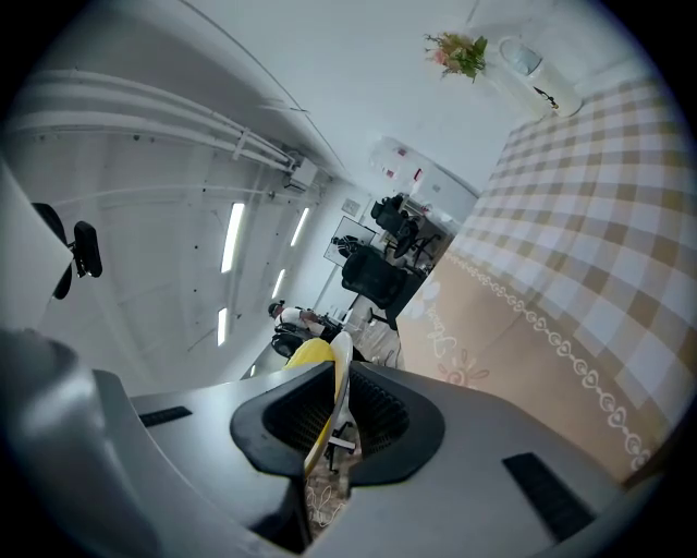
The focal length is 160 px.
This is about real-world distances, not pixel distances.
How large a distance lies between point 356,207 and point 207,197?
4004 mm

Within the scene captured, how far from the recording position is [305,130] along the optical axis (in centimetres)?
169.0

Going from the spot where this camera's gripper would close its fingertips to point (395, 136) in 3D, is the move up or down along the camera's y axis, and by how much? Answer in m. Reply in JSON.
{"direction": "up", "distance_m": 1.183}

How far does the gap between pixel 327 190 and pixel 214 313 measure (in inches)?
195.06

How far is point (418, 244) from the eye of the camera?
8.351 ft

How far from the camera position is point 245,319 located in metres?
4.891

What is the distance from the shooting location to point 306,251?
5066 millimetres

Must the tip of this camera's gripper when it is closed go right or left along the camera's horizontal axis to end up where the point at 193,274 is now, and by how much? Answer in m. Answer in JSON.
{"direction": "left", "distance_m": 2.998}

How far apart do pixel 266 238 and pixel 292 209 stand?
3.866 ft

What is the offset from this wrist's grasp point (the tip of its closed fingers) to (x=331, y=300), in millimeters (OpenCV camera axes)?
(-411, 558, 4964)

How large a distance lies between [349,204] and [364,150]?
3388mm

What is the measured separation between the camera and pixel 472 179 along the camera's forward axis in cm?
91.8

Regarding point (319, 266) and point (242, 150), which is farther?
point (319, 266)

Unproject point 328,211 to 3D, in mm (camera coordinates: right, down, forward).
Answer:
(-532, -2200, 4993)

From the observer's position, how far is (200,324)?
3.266 metres

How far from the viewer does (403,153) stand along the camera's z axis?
3.678 ft

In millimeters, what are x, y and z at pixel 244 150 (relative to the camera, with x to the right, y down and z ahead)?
(-1197, -1549, 1463)

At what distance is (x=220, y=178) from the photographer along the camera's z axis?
2.079 m

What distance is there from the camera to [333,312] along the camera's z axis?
5.081 meters

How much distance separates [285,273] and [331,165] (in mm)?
3474

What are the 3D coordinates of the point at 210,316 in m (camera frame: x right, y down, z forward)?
(-3.508, 0.938, 3.531)

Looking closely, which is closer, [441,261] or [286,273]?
[441,261]

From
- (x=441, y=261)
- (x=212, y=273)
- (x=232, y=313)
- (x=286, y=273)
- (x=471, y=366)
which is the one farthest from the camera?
(x=286, y=273)

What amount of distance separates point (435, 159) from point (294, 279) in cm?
485.6

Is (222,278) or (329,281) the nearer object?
(222,278)

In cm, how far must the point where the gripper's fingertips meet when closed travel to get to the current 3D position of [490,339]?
26.3

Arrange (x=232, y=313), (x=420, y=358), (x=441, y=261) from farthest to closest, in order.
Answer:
(x=232, y=313) > (x=441, y=261) > (x=420, y=358)
